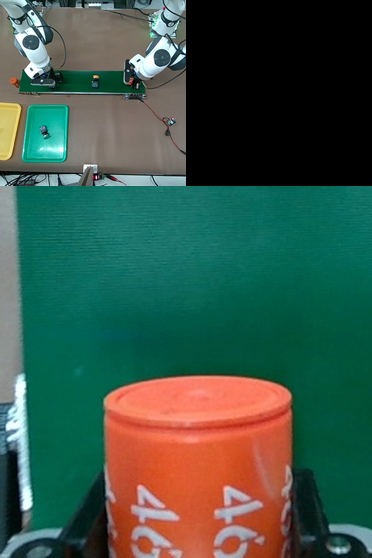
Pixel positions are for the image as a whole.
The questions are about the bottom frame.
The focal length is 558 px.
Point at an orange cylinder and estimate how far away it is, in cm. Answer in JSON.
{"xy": [197, 494], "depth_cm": 11.1}
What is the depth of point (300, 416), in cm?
20.4
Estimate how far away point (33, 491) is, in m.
0.194
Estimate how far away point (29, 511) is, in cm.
19.4
